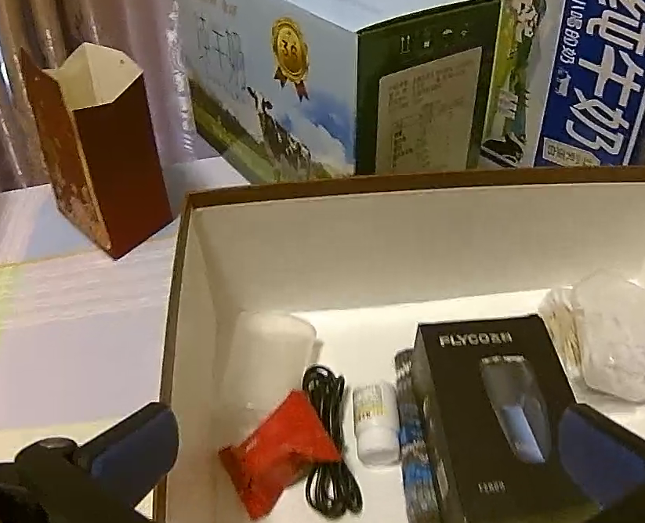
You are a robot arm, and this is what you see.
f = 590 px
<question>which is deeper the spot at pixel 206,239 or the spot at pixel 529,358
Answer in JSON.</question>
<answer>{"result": "spot at pixel 206,239"}</answer>
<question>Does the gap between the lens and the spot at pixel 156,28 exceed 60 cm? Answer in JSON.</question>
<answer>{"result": true}</answer>
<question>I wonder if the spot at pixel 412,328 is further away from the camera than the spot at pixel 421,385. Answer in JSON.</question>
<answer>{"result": true}</answer>
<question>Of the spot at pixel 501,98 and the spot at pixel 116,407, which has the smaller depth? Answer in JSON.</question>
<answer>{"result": "spot at pixel 116,407"}</answer>
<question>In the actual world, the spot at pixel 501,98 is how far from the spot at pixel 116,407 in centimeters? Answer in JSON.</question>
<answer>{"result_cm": 41.7}</answer>
